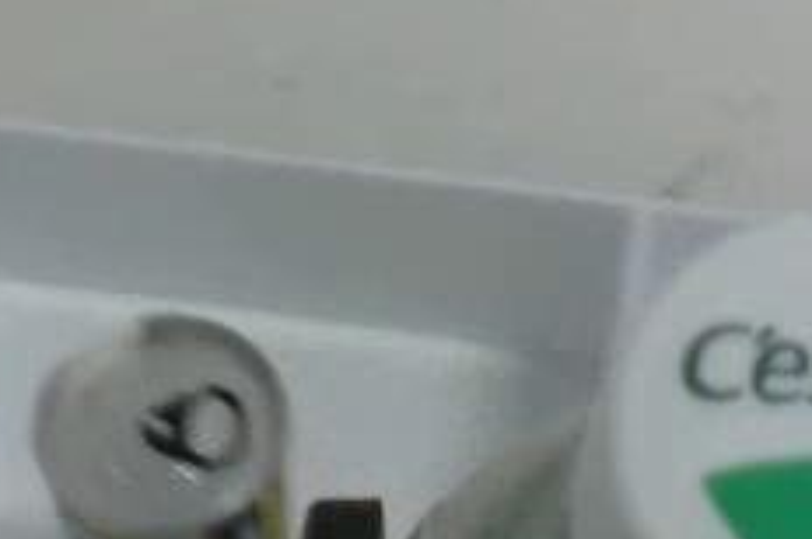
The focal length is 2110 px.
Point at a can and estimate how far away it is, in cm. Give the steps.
Location: (159, 435)
Edge pixels: (71, 538), (281, 471)
Span in the image = sqrt((281 - 71)^2 + (538 - 471)^2) = 220 px
True span ≈ 4.6 cm
Distance from the camera = focal length * true span / span in the image = 2110 * 4.6 / 220 = 44.1 cm
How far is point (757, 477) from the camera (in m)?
0.13
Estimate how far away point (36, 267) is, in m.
0.59
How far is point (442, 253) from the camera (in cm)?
55.1
